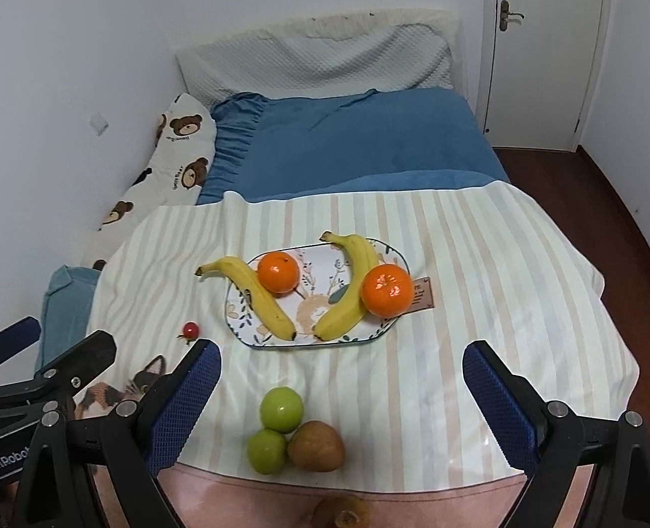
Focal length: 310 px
- Need depth of point (x=361, y=430) from the camera. [metres] Leave out the unit.
= 0.319
- Need depth of point (x=320, y=446) from the camera. [metres] Leave out the unit.
= 0.302
- Are the camera and point (x=505, y=154) separated by more than 3 m? Answer yes or no.
= no
